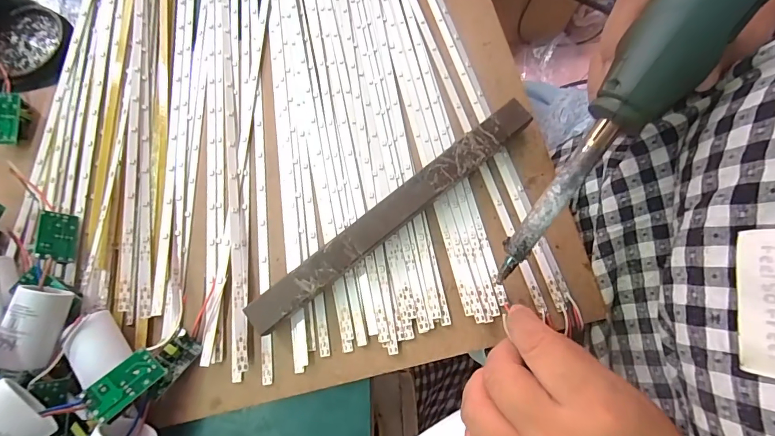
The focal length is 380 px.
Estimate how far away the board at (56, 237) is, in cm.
24.8
